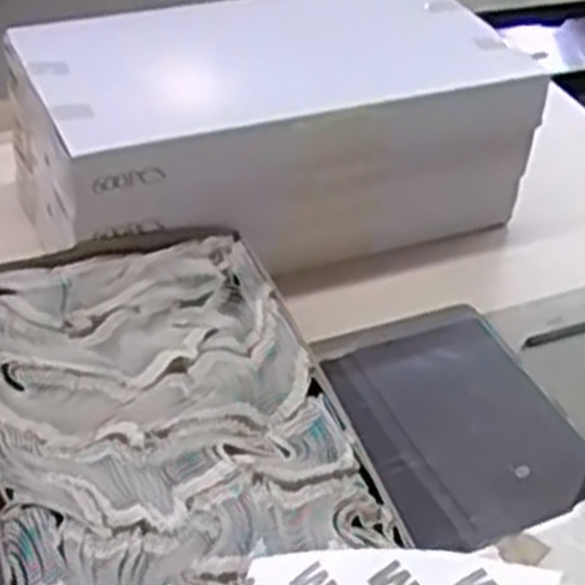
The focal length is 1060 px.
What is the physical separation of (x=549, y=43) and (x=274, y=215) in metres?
1.84

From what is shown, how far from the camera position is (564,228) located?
0.75 m

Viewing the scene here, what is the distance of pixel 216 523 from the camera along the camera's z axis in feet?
1.51

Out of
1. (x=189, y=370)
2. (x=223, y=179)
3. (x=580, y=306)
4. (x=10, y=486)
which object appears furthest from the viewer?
(x=580, y=306)

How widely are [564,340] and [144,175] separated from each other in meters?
0.28

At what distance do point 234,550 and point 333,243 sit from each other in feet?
0.91

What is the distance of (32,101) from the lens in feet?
2.17

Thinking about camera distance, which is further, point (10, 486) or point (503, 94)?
point (503, 94)

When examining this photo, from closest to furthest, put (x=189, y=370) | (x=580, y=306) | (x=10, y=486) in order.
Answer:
(x=10, y=486), (x=189, y=370), (x=580, y=306)

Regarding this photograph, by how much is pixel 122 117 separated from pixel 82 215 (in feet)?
0.23

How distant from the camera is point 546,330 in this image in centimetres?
65.4

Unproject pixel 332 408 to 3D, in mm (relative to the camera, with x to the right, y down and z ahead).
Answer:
(20, 57, 525)

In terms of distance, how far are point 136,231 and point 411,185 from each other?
0.18m

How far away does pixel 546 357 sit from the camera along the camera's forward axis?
2.127ft

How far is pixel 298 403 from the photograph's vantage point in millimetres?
519

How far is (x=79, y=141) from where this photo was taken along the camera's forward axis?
23.60 inches

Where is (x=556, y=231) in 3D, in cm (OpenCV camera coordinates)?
(18.6, -4.3, 74.3)

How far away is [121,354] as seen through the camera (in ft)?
1.76

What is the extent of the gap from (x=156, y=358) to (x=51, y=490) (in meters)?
0.09

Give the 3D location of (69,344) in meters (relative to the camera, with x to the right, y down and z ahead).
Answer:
(-0.114, 0.026, 0.541)

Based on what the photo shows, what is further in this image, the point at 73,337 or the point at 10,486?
the point at 73,337

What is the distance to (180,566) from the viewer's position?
0.44m

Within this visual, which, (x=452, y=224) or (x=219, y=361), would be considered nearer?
(x=219, y=361)
